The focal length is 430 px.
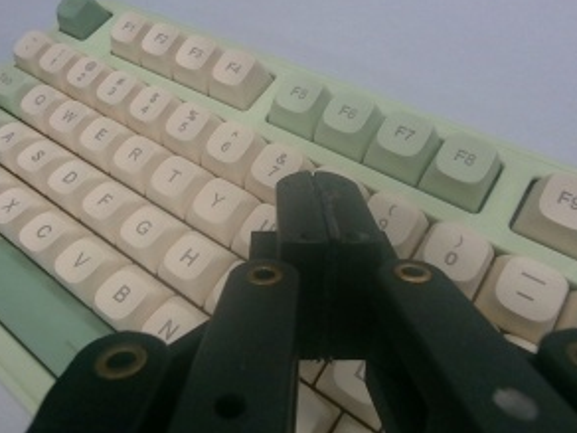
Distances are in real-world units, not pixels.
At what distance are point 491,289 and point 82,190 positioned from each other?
126mm

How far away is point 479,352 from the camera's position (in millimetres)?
56

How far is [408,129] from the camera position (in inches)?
5.06

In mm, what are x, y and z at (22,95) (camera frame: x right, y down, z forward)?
(-108, -49, 171)

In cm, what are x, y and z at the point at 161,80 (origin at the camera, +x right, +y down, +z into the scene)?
(-5.1, -5.4, 16.9)

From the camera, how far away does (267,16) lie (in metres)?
0.234

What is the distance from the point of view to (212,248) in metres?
0.124

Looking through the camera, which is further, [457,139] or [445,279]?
[457,139]

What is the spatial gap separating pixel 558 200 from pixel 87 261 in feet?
0.431

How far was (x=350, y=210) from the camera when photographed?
0.091 metres

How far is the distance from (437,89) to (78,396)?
184 millimetres

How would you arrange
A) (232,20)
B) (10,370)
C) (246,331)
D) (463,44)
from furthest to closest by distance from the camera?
1. (232,20)
2. (463,44)
3. (10,370)
4. (246,331)

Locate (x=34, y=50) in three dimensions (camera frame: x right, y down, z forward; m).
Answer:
(-0.108, -0.071, 0.179)

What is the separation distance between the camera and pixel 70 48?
6.93 inches

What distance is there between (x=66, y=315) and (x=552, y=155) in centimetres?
17.9

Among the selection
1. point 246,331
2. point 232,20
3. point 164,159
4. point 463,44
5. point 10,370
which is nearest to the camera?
point 246,331

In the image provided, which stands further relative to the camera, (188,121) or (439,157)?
(188,121)

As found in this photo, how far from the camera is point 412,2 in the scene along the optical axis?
22.6 cm

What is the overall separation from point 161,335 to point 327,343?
50mm

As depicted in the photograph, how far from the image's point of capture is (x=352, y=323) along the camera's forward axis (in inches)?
3.16

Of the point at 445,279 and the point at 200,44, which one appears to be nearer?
the point at 445,279

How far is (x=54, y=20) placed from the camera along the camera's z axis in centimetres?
25.6

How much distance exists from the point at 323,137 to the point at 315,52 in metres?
0.093
